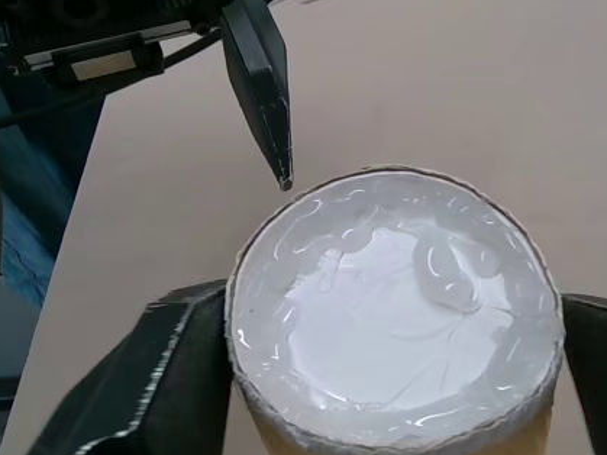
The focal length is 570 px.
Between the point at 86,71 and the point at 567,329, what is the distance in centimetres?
16.5

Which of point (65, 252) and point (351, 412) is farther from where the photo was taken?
point (65, 252)

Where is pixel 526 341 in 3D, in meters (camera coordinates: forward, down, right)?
(0.082, 0.017, 0.033)

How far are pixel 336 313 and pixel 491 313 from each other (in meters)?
0.025

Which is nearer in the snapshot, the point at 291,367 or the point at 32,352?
the point at 291,367

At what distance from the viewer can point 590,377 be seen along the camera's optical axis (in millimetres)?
89

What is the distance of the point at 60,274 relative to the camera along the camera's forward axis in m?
0.337

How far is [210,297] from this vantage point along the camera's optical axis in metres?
0.096

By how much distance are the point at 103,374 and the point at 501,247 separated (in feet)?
0.215

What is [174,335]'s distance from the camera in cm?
7.9

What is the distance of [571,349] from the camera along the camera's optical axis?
0.312 feet

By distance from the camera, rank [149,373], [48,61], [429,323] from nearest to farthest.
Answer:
[149,373] < [429,323] < [48,61]

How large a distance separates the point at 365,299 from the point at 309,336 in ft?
0.037

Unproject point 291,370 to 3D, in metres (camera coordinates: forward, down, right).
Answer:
(0.087, 0.022, -0.002)

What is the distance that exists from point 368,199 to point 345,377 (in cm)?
3.5

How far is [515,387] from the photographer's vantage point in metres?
0.077

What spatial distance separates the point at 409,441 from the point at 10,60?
0.541ft

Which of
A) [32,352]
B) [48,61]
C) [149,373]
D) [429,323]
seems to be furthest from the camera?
[32,352]

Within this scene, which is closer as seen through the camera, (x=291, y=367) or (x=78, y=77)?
(x=291, y=367)

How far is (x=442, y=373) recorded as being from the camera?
83mm

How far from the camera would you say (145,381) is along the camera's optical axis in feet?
0.219

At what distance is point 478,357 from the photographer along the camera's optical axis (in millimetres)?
83

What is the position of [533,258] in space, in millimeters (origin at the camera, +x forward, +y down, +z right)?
(94, 5, 39)
